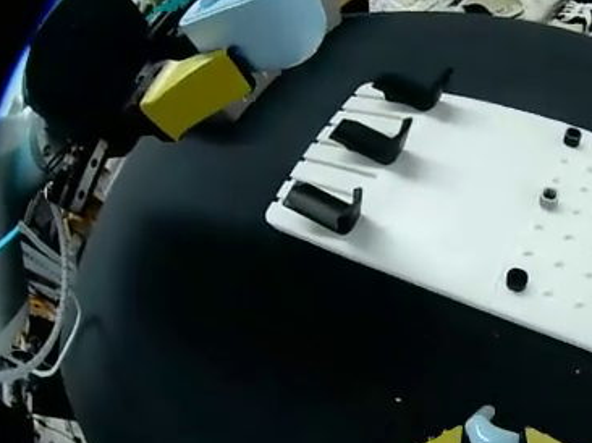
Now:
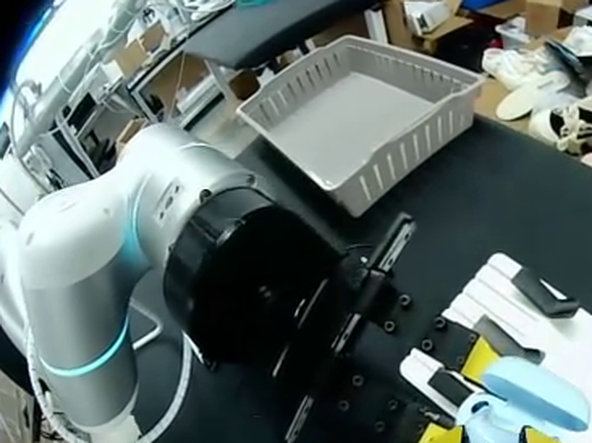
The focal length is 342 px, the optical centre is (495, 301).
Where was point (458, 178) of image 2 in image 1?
[329, 56]
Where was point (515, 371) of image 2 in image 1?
moved
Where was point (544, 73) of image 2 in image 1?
out of view
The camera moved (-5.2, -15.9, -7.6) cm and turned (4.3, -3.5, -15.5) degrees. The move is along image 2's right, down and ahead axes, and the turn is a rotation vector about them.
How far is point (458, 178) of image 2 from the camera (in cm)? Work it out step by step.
In image 1: (329, 56)
Lens distortion: too large to triangulate
Depth by eye ≈ 40.4 cm
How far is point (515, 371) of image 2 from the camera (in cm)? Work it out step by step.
In image 1: it moved, so can't triangulate
Depth by eye ≈ 12.6 cm
